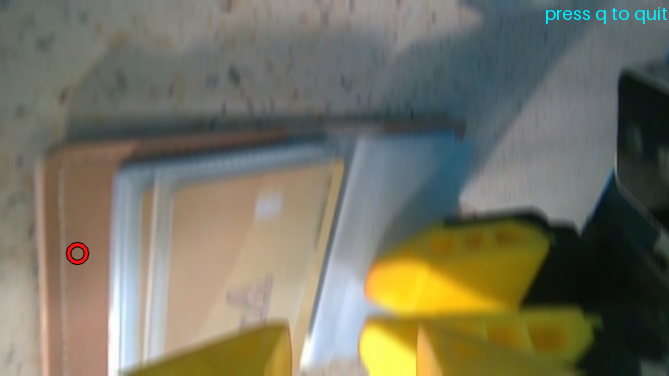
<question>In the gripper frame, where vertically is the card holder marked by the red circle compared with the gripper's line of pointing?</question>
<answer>1.9 cm up</answer>
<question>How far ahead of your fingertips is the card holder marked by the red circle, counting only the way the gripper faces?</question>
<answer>approximately 0.6 cm</answer>
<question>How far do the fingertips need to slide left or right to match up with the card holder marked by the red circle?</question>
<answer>5.7 cm left</answer>
